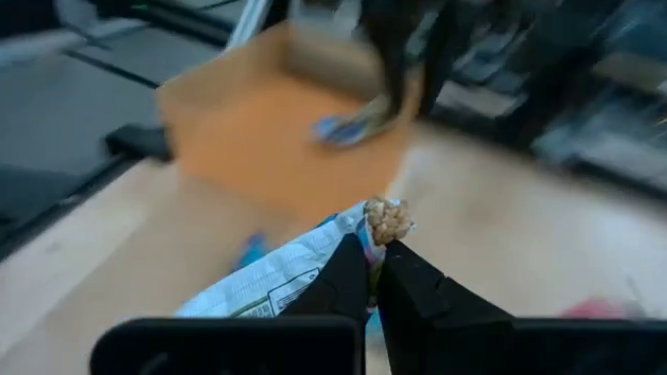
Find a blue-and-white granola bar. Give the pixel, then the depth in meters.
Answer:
(278, 281), 0.103 meters

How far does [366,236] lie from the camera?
0.317ft

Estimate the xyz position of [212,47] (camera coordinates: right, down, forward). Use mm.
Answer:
(-168, -195, 475)

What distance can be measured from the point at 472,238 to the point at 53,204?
1.070 feet

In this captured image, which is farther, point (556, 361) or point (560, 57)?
point (560, 57)

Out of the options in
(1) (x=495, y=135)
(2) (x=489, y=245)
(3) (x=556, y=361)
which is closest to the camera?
(3) (x=556, y=361)

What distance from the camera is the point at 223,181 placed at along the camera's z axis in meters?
0.279

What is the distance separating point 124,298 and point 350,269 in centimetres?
17.6

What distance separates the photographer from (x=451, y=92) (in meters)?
0.512

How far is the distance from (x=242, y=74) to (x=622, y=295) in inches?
16.37

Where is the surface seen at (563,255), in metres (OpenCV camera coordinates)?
(0.220, 0.065, 0.323)

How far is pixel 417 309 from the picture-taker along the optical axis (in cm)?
6.3

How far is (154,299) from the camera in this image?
0.652ft

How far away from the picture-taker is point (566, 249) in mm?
331

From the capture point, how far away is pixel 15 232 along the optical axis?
208mm

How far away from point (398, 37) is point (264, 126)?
0.169 meters

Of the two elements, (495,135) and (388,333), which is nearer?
(388,333)

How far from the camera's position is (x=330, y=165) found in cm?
33.6
